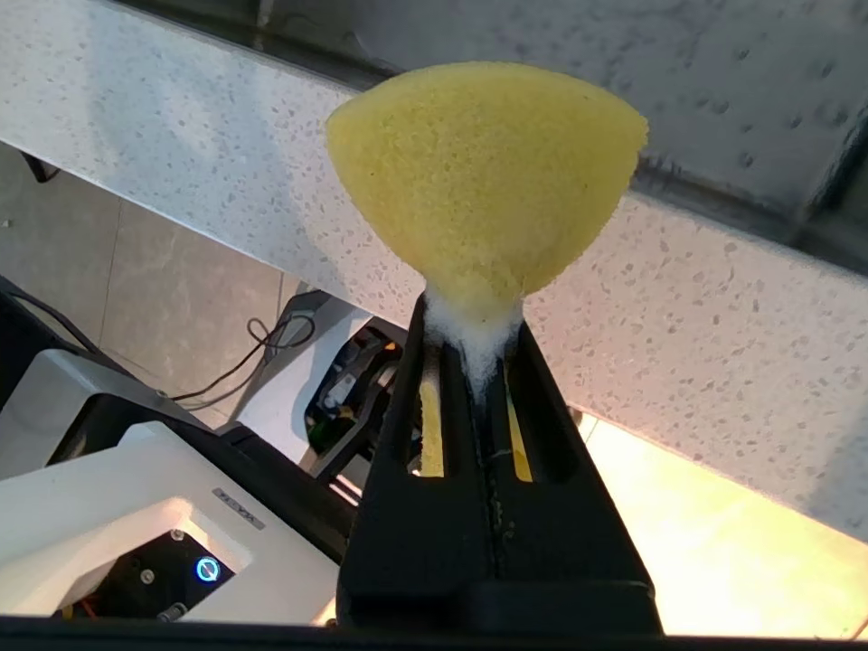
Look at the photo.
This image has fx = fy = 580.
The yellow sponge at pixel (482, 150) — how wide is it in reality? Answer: roughly 43 millimetres
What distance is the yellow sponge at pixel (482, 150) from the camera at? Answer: roughly 95 millimetres
